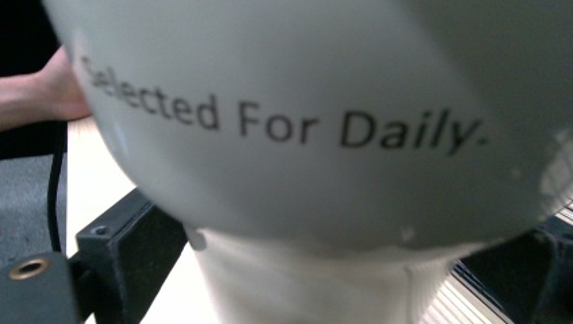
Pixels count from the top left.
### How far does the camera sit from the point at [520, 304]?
~6.6 cm

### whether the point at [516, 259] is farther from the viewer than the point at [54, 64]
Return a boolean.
false

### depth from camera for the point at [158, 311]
~17.4 cm

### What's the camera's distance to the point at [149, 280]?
~7.2 cm

